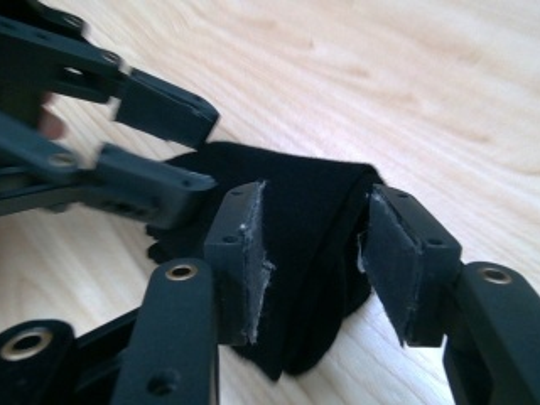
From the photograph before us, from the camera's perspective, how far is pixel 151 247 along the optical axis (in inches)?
6.85

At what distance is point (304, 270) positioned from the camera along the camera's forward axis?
0.348 ft

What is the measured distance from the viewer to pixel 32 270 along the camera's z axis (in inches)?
6.98

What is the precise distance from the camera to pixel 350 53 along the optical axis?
0.823 ft

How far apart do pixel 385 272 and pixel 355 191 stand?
0.040m

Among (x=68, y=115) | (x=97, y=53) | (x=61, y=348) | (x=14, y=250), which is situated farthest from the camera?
(x=68, y=115)

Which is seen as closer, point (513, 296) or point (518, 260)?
point (513, 296)

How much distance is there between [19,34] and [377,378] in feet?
0.580

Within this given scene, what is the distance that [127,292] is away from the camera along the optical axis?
0.166 meters

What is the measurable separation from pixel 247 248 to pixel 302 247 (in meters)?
0.040

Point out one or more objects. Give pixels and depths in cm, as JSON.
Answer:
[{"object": "cloth", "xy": [309, 203], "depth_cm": 12.4}]

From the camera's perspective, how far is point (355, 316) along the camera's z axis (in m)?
0.148

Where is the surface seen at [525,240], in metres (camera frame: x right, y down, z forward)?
(0.115, 0.017, 0.159)

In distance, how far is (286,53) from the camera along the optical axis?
258 mm

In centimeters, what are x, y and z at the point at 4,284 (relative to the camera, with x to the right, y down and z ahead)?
(-12.3, 3.8, 17.4)

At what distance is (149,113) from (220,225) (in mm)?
98

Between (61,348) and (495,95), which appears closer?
(61,348)

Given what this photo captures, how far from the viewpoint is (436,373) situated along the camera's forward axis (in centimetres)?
13.3
